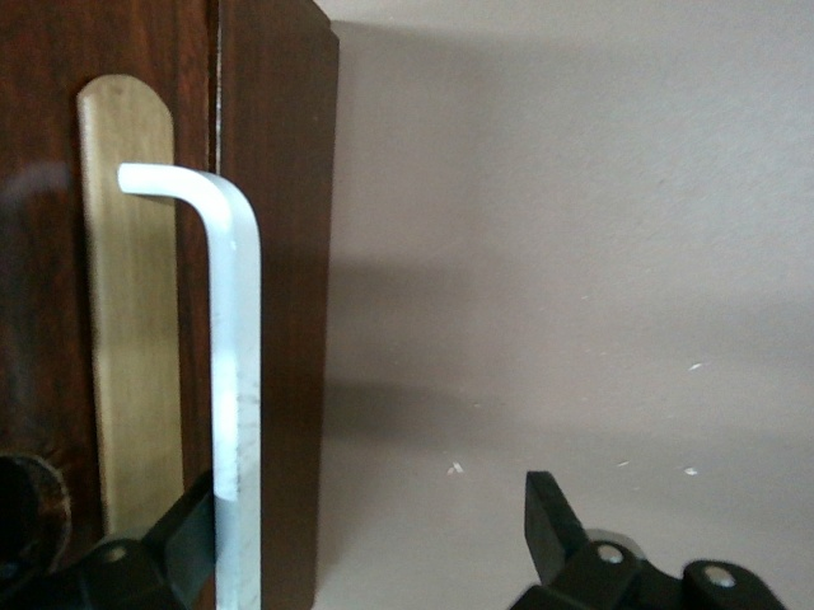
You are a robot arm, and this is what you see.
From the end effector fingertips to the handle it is 10 centimetres.
